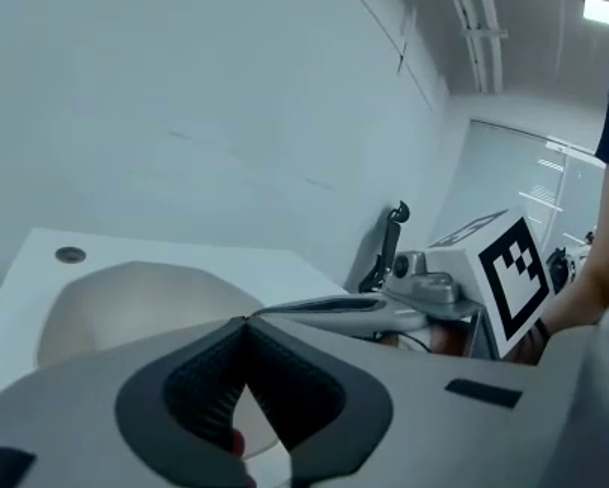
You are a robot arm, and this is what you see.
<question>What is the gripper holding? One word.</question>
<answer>Nothing</answer>
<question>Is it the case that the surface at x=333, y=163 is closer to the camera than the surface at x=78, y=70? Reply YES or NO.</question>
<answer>NO</answer>
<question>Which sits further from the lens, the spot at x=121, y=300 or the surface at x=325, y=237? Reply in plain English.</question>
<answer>My answer is the surface at x=325, y=237.</answer>
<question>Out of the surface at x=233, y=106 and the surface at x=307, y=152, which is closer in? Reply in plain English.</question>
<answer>Should be the surface at x=233, y=106.</answer>
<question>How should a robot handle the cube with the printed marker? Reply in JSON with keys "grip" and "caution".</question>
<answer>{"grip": "hold gently by the edges", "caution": "avoid covering or scratching the printed pattern"}</answer>
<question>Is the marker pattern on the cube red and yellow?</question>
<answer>No, the marker pattern on the cube is black and white.</answer>
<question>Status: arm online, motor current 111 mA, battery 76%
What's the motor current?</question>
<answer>111 mA</answer>
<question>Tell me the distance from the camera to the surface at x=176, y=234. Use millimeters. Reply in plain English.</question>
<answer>Estimated at 844 millimetres.</answer>
